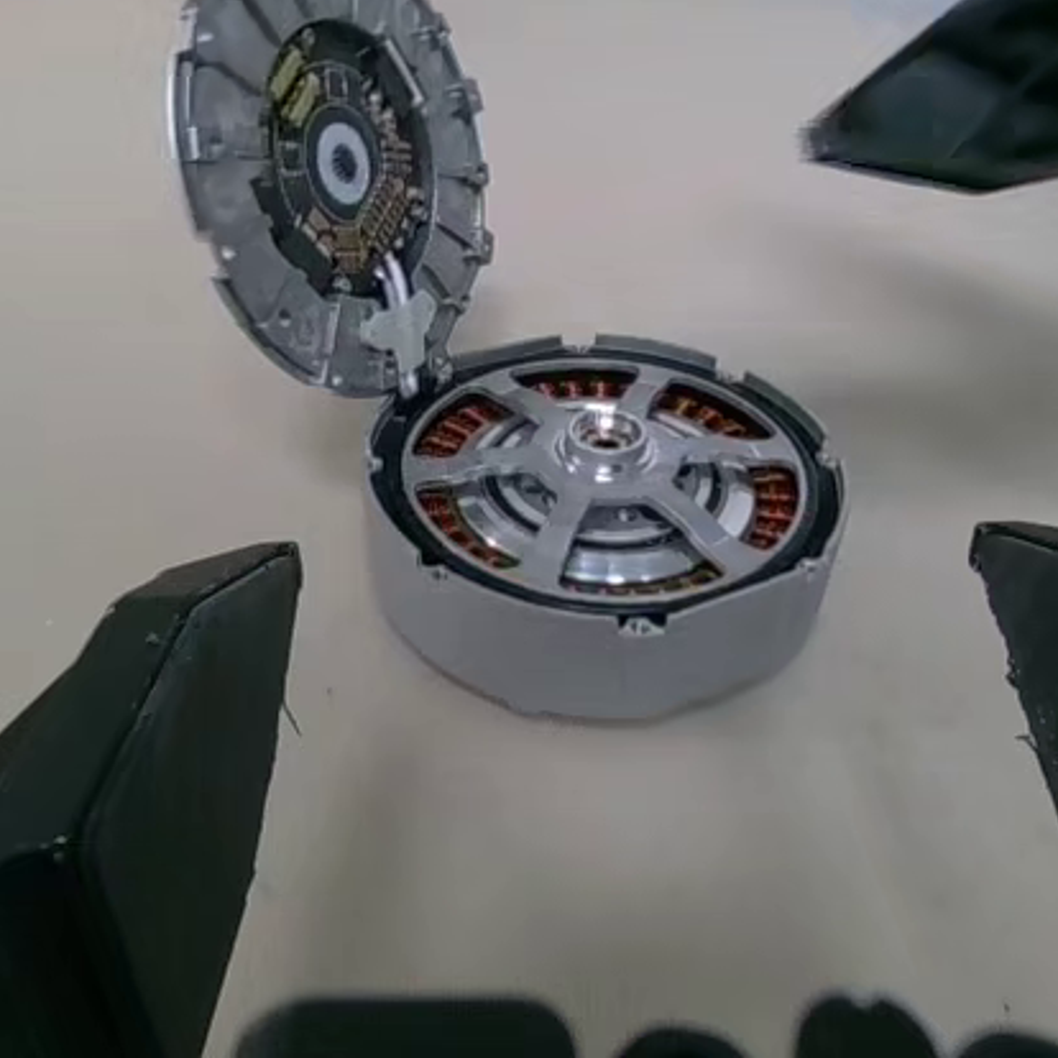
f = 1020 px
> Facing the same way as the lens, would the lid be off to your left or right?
Left.
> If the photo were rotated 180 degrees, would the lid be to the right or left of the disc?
Right.
